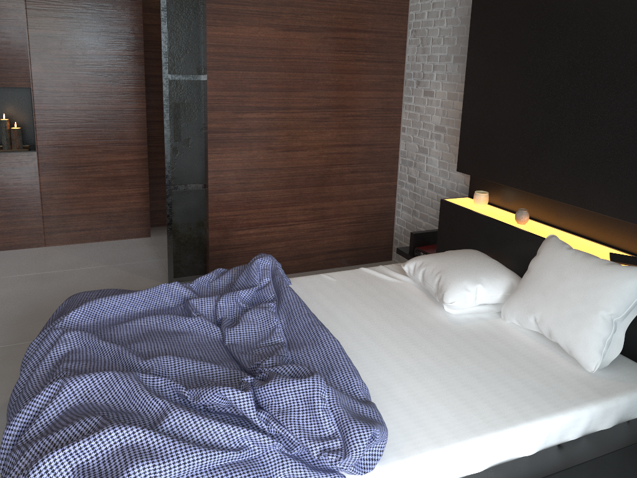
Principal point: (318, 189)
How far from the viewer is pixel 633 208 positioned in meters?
2.34

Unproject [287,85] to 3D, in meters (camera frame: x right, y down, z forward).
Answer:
(-0.22, -0.72, 3.82)

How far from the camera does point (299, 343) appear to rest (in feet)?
6.58

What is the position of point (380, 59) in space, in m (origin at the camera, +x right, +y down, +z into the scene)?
(0.46, -0.97, 4.07)

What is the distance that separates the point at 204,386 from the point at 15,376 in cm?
165

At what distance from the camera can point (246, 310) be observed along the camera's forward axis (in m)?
2.28

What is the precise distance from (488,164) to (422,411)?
169 centimetres

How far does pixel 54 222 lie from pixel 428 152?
3.08 metres

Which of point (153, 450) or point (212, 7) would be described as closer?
point (153, 450)

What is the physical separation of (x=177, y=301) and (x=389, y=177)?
2.32 metres

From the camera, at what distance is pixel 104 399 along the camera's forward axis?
5.23ft

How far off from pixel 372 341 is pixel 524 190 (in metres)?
1.23

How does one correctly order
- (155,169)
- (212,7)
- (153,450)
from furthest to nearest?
1. (155,169)
2. (212,7)
3. (153,450)

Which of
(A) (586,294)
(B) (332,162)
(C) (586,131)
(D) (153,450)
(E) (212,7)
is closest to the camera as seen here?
(D) (153,450)

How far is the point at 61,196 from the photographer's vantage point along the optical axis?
452cm

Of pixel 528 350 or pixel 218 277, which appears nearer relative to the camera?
pixel 528 350

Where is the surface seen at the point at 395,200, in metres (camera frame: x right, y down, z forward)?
(0.62, 0.08, 4.40)

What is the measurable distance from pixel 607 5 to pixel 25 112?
4.32 m

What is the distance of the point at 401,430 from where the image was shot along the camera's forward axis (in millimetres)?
1737

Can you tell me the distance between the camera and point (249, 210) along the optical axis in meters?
3.90

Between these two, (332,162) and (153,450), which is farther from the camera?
(332,162)

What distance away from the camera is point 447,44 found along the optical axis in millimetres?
3696

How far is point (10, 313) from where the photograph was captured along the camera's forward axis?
3.36 metres
